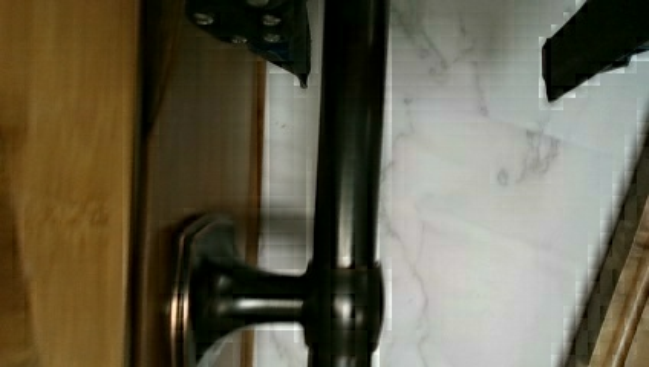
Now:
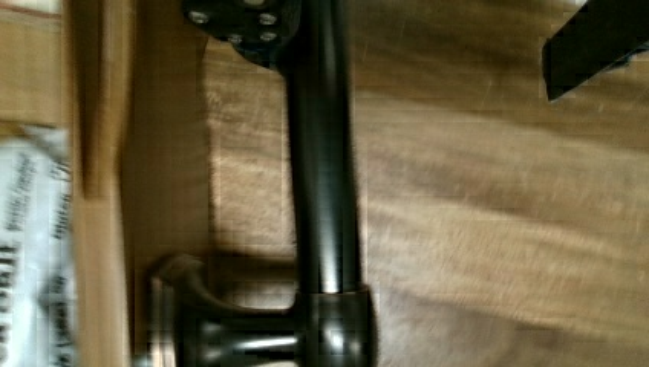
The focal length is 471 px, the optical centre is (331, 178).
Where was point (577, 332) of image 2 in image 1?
out of view
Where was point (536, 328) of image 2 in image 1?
out of view
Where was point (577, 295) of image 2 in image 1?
out of view
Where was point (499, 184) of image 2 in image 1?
out of view
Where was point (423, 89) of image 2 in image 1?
out of view
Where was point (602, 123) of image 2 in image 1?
out of view
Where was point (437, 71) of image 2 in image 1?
out of view
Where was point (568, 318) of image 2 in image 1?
out of view
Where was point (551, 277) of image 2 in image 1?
out of view
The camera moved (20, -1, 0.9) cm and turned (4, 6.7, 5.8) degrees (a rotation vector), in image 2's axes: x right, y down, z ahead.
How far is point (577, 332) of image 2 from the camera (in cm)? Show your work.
Same point in image 1: out of view, so can't triangulate
Depth: about 21.1 cm
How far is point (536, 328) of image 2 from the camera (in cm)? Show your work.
Same point in image 1: out of view, so can't triangulate
Depth: about 21.1 cm
